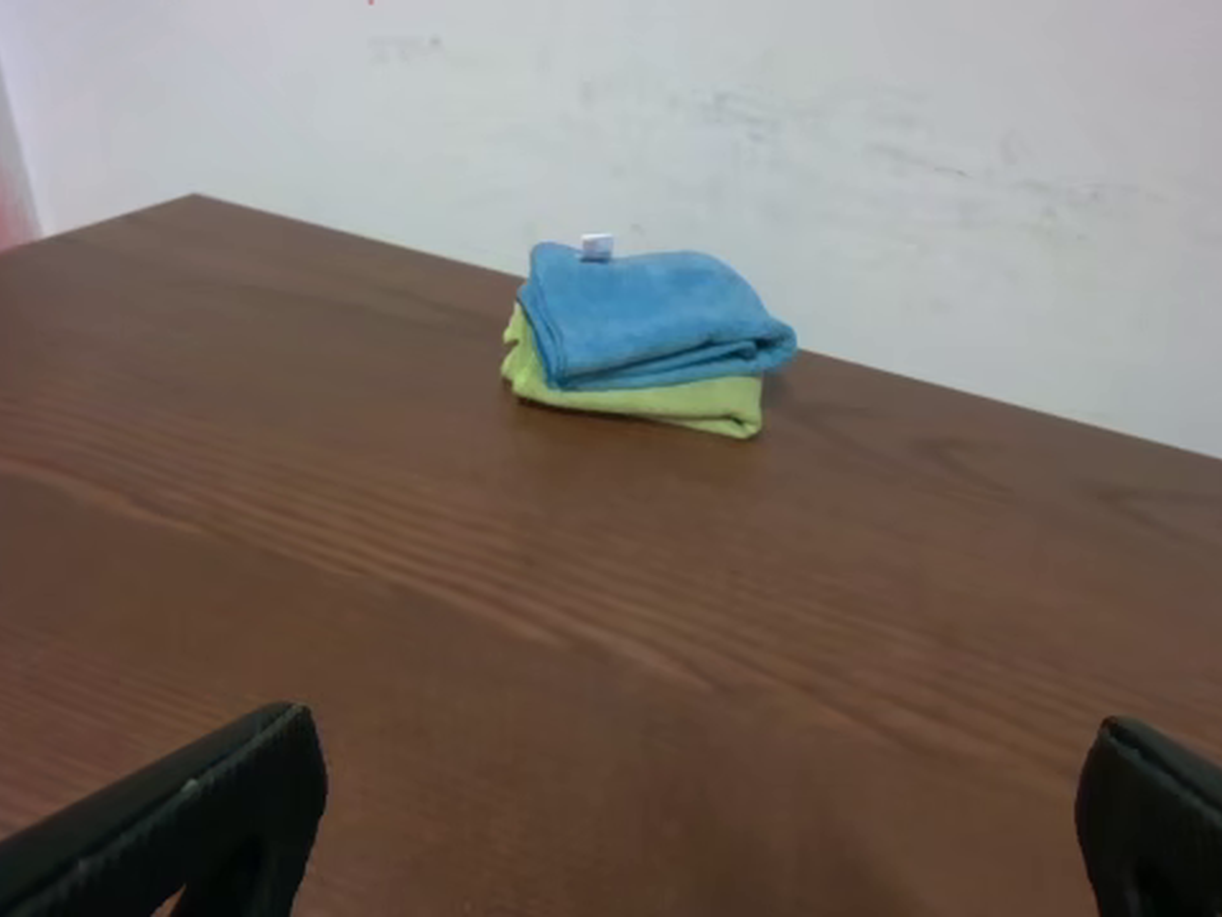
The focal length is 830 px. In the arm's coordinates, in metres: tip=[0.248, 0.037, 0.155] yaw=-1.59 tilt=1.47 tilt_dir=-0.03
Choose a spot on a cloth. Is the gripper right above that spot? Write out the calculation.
Cloth: pixel (647, 319)
Spot straight below the gripper: below the image
Error right in the image ~ -0.013 m
Error up in the image ~ 0.393 m
Image right, in the arm's axes = (cos(yaw), sin(yaw)) = (cos(-1.59), sin(-1.59)) = (-0.019, -1.000)
Image up, in the arm's axes = (-sin(yaw), cos(yaw)) = (1.000, -0.019)
Move = error right * image right + error up * image up = -0.013 * (-0.019, -1.000) + 0.393 * (1.000, -0.019) = (0.393, 0.006) m
New position = tip + move = (0.248, 0.037) + (0.393, 0.006) = (0.641, 0.043) m
Distance to move = sqrt(0.393**2 + 0.006**2) = 0.393 m
Lined up (within 0.02 m)? 0.393 >= 0.02, so no
